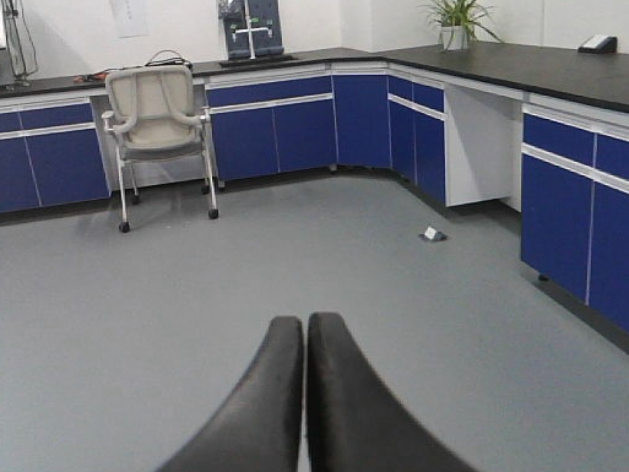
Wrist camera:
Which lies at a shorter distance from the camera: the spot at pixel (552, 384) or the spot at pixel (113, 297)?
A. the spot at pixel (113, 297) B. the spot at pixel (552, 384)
B
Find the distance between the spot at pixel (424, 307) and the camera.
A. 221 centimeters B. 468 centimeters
A
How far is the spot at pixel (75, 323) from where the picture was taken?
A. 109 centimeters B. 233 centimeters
B
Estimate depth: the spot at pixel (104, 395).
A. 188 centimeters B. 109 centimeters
A
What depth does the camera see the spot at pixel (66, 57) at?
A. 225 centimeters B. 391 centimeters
B
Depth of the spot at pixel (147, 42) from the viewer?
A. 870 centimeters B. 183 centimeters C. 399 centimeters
C
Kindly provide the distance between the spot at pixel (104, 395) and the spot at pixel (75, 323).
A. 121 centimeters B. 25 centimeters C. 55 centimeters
C
